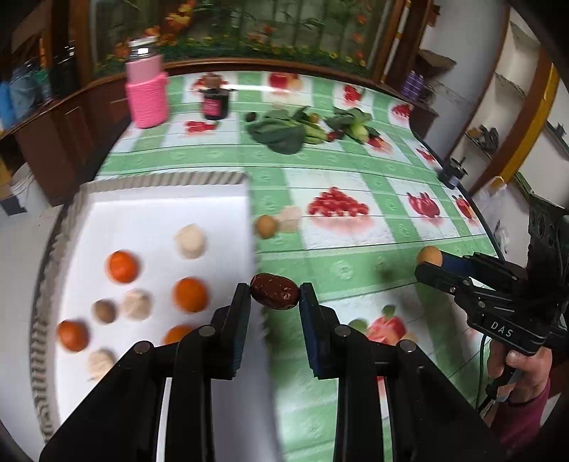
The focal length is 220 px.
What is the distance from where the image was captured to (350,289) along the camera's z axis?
216 mm

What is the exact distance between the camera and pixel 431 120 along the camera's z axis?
1.234 metres

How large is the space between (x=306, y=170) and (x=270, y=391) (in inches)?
11.40

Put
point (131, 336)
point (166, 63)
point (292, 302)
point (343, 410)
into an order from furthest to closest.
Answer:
point (166, 63)
point (131, 336)
point (292, 302)
point (343, 410)

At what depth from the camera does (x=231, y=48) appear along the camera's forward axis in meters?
0.854

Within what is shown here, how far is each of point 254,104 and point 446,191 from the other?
496 millimetres

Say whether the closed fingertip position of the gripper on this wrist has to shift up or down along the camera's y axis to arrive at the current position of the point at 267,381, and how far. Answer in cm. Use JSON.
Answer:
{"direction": "down", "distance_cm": 8.8}

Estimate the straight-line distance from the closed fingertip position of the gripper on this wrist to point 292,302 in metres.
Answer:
0.020

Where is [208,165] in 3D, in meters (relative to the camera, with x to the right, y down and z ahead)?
(-0.093, -0.096, 0.294)

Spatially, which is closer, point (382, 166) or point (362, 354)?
point (362, 354)

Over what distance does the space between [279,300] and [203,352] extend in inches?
2.14

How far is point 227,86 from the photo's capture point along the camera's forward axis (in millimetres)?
446

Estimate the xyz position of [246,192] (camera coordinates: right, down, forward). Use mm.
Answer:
(-32, -47, 252)

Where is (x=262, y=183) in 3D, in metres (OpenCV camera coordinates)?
(-0.015, -0.065, 0.287)

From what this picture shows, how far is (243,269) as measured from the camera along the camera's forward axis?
209 millimetres

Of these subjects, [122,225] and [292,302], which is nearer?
[292,302]

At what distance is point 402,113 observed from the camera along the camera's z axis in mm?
535

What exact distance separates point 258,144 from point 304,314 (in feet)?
1.022

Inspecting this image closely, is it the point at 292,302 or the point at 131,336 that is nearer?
the point at 292,302

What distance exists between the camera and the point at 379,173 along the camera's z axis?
0.357m

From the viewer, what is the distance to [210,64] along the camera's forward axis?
33.01 inches

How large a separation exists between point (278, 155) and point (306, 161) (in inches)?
1.78

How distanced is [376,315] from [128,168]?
0.387m

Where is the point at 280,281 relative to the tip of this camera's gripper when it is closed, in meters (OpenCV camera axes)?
(0.004, -0.008, -0.012)

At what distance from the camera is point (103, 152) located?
278mm

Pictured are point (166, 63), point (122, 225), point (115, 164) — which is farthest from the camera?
point (166, 63)

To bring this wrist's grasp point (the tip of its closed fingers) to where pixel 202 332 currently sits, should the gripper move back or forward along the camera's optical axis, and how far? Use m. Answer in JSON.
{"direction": "back", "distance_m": 0.054}
